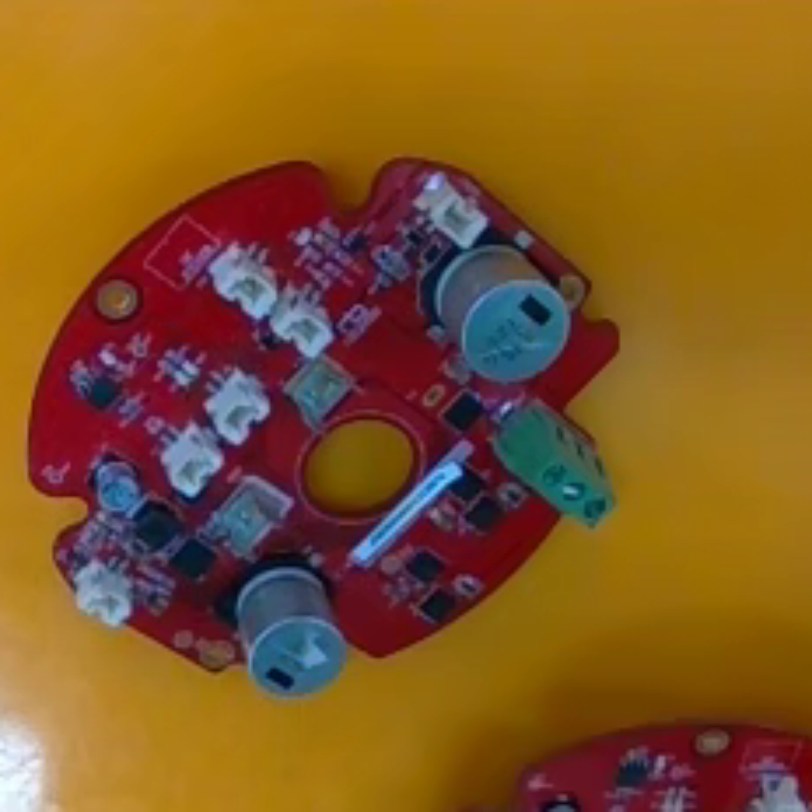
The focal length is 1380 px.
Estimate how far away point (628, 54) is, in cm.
20.4
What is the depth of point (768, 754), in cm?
24.2
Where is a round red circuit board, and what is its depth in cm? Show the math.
Position in the image: (187, 439)
Opposite edges: (109, 620), (512, 217)
Size in the image = sqrt((512 - 109)^2 + (620 - 217)^2) = 570 px
True size ≈ 8.9 cm
Distance from the camera = focal length * true size / size in the image = 1380 * 8.9 / 570 = 21.5 cm
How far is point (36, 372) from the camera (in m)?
0.222
